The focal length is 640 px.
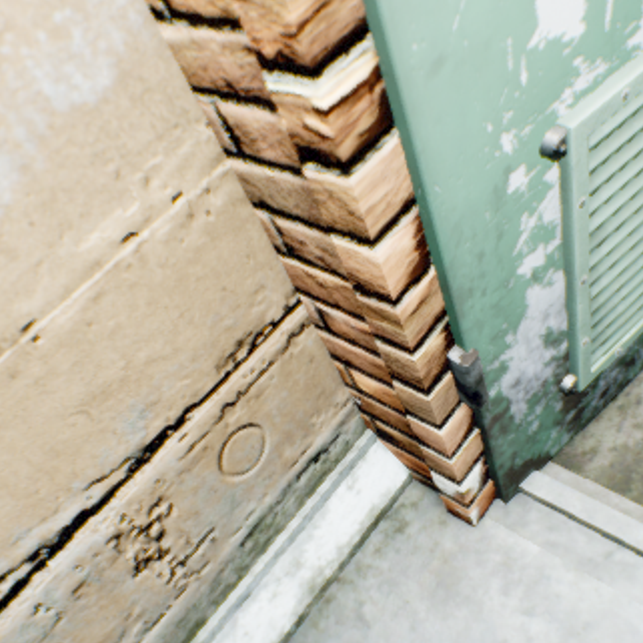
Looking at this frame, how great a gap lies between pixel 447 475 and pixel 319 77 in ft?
2.86

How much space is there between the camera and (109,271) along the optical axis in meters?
0.96

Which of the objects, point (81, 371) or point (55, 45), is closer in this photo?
point (55, 45)

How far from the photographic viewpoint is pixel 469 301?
1.01 meters

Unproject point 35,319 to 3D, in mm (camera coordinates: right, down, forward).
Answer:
(-370, 6, 907)

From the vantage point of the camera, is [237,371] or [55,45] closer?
[55,45]

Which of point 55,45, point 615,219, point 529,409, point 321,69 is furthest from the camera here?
point 529,409

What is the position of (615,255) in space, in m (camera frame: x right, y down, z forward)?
(0.56, -0.12, 1.18)

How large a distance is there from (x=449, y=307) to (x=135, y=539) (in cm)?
68

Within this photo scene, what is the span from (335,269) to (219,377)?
29cm

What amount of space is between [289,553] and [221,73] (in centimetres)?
101

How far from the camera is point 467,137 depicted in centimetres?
85

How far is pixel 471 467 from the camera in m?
1.32

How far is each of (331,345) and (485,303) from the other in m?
0.37

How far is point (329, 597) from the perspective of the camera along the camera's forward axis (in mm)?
1457

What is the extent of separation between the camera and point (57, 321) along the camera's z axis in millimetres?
928

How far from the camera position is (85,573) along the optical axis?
42.6 inches

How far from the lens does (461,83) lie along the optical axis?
2.65 ft

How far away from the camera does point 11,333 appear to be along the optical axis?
35.1 inches

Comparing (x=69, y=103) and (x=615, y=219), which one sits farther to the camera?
(x=615, y=219)

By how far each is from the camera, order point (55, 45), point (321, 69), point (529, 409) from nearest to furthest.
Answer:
1. point (321, 69)
2. point (55, 45)
3. point (529, 409)

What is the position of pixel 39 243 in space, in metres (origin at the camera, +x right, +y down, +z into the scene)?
(-0.35, -0.09, 0.88)

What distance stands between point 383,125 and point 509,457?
836 mm
